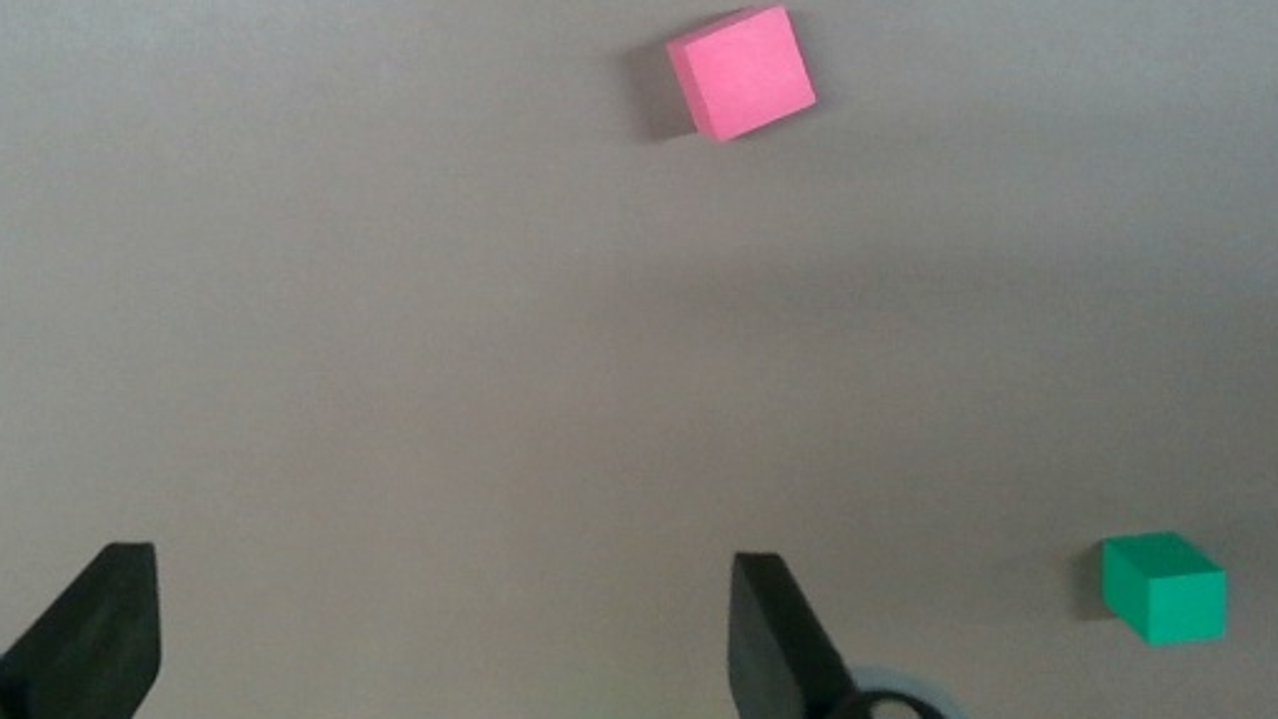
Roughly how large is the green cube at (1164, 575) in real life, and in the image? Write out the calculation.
Actual size ≈ 7.2 cm
Endpoints: (1164, 534), (1164, 644)
Size in the image = 644 − 534 = 110 px
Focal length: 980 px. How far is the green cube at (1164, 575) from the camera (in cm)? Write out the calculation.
Distance from the camera = focal length × actual size ÷ size in the image = 980 × 7.2 ÷ 110 = 64.1 cm
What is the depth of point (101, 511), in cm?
67.0
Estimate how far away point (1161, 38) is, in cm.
59.8
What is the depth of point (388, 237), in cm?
62.8
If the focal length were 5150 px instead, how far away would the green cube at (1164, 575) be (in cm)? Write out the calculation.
Distance from the camera = focal length × actual size ÷ size in the image = 5150 × 7.2 ÷ 110 = 337.1 cm
